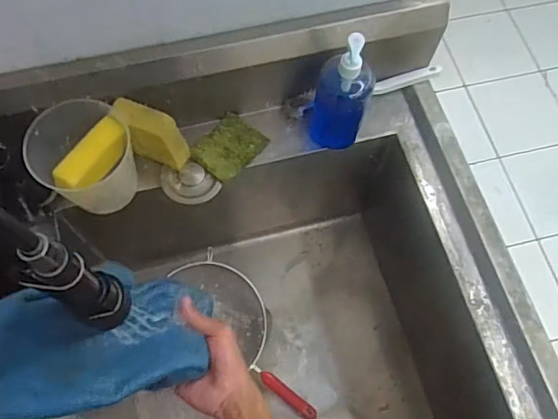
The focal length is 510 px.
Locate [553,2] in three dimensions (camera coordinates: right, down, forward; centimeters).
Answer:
(111.1, -83.5, 206.5)

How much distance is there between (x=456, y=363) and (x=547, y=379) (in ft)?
0.75

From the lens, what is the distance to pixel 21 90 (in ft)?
2.00

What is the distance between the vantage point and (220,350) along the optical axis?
56.1 centimetres

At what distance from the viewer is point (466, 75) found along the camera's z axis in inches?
73.12

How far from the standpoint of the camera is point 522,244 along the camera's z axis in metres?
1.67

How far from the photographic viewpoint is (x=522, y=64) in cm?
193.3

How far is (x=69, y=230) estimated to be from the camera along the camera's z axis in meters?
0.78

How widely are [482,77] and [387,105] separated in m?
1.25

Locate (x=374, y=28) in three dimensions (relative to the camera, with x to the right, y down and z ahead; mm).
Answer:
(126, -238, 673)

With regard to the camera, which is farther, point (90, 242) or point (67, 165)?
point (90, 242)

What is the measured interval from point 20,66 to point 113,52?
109 mm

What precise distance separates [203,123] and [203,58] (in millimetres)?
128

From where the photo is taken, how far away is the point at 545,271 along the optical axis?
1595 millimetres

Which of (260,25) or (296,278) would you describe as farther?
(296,278)

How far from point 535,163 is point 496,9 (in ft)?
2.42

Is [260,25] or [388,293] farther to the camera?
[388,293]

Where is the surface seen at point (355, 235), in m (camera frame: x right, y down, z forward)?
(0.153, 0.052, 1.023)

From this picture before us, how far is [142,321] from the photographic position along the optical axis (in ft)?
1.86

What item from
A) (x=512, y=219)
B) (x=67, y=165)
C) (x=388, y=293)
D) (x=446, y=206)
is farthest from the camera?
(x=512, y=219)

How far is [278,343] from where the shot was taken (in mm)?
927

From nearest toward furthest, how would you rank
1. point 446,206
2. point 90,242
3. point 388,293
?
point 446,206
point 90,242
point 388,293

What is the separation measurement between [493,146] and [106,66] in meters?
1.48
